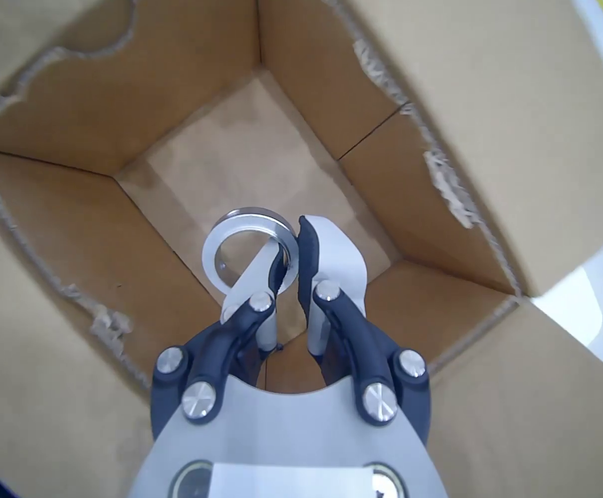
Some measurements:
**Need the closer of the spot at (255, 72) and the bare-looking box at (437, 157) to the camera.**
The bare-looking box at (437, 157)

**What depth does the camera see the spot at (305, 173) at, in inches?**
10.8in

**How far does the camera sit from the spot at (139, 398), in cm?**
13.4cm

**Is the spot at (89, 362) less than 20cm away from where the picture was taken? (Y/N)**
Y

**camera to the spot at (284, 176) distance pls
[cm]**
27.3cm

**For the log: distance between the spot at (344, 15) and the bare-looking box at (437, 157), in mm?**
98mm

